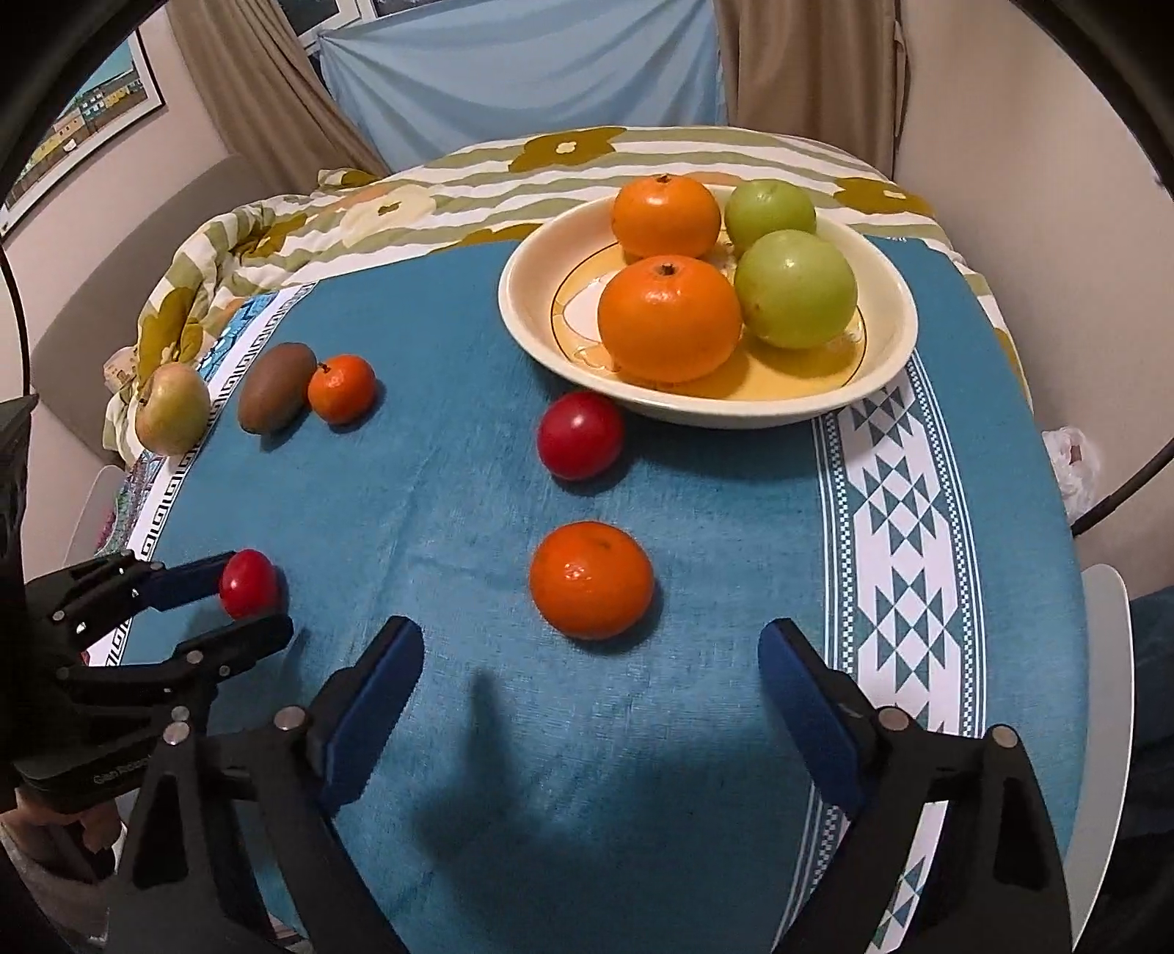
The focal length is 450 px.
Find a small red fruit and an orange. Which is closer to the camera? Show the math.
Small red fruit: pixel (580, 432), depth ≈ 15.5 cm
Orange: pixel (593, 584), depth ≈ 12.2 cm
Compare the depths: 12.2 < 15.5
Closer to the camera: orange
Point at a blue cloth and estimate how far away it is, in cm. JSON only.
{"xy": [556, 793], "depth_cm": 11.9}
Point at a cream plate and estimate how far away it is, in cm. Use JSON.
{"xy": [556, 276], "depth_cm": 22.5}
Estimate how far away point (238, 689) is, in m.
0.148
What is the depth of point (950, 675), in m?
0.110
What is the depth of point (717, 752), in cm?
11.8
